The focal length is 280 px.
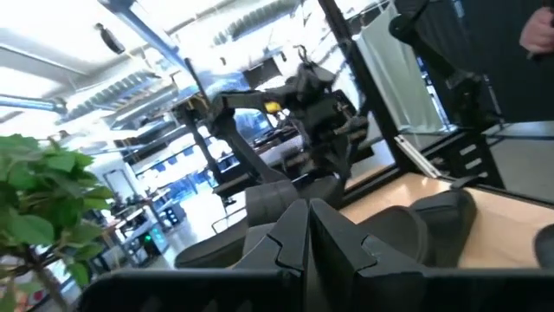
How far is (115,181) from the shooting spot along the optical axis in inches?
193.33

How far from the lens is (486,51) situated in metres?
2.756

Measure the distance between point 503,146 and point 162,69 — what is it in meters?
4.628

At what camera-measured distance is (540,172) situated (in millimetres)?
1984

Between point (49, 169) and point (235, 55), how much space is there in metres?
4.868

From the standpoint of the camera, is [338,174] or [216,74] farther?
[216,74]

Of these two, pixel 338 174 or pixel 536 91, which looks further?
pixel 536 91

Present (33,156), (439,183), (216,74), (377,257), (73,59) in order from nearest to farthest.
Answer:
(377,257) < (33,156) < (439,183) < (216,74) < (73,59)

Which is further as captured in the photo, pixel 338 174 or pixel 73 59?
pixel 73 59

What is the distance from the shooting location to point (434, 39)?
3.193 meters

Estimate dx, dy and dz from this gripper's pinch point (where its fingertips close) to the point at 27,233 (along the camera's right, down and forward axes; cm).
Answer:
(-26.1, 5.5, 16.7)

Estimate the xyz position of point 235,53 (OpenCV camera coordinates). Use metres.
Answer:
(-0.745, -1.801, 4.776)

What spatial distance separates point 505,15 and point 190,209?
5.008 m

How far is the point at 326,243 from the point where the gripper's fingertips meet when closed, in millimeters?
30

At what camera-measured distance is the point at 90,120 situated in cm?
489.3

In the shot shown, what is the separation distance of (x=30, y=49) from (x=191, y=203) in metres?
3.132

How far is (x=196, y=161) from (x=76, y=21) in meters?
2.695

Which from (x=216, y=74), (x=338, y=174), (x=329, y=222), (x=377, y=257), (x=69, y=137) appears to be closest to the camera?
(x=377, y=257)

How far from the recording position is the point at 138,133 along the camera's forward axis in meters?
5.205

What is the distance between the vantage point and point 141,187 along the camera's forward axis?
5.041m

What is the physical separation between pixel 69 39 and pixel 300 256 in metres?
4.648

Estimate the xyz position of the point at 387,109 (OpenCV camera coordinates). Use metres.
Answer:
(0.294, -0.134, 0.763)

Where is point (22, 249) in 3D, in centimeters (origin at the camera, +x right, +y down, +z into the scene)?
(-27.8, 9.7, 30.0)

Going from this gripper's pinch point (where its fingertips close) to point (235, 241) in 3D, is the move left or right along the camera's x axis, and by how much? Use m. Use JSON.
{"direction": "left", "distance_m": 0.071}

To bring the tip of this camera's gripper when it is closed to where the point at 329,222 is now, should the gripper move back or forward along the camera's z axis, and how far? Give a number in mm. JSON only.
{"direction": "back", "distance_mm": 26}

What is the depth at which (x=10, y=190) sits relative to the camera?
11.20 inches

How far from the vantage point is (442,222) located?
1.435 feet
